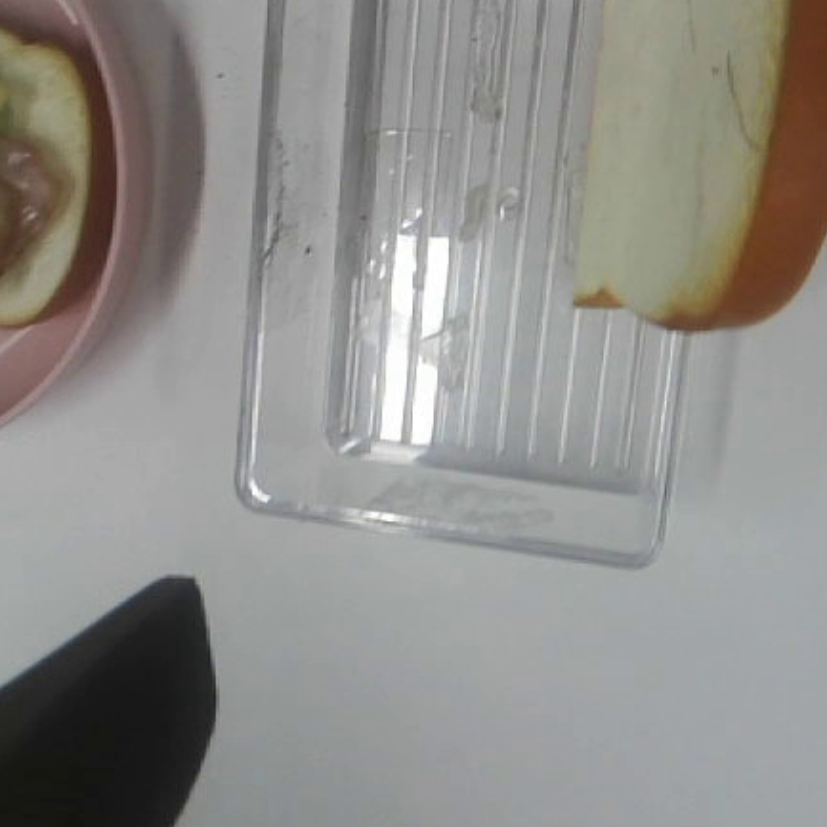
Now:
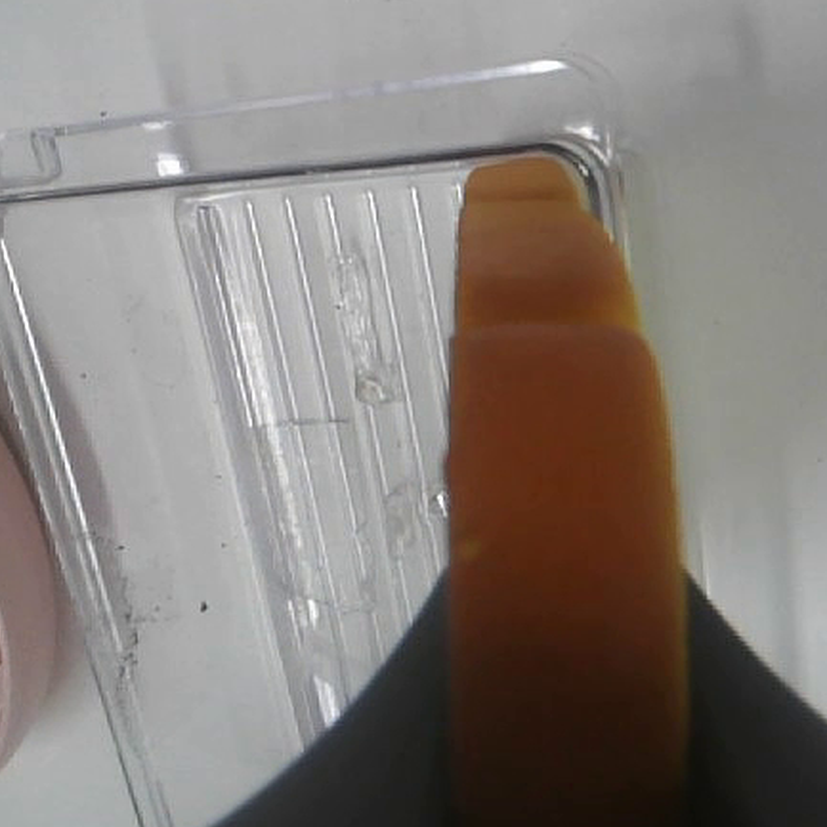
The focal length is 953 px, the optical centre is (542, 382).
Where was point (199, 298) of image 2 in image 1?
[355, 23]
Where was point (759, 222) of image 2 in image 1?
hidden
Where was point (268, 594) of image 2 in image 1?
[343, 267]
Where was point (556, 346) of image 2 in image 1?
out of view
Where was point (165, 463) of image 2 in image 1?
[277, 154]
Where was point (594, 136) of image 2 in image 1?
out of view
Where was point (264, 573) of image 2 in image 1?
[346, 249]
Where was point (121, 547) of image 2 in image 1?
[208, 225]
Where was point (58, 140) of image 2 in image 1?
out of view
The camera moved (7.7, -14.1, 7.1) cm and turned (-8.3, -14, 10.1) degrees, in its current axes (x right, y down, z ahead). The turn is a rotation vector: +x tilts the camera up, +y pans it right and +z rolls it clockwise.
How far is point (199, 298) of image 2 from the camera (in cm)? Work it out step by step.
Same point in image 1: (355, 23)
Lens distortion: small
Corrected for the turn = (355, 23) rotated by (8.3, 14, -10.1) degrees = (510, -112)
Shift in y = -112 - 298 = -410 px
Pixels from centre = -112 - 382 = -494 px
Depth = (focal length * move down - pixels from centre * move ahead) / shift = (953 * (-14.1) - (-494) * 7.1) / (-410) = (-13437.3 - (-3507.4)) / (-410) = -9929.9 / (-410) = 24.2 cm
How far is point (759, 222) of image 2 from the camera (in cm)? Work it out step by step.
Same point in image 1: hidden, so can't triangulate
Estimated depth ~ 18.8 cm
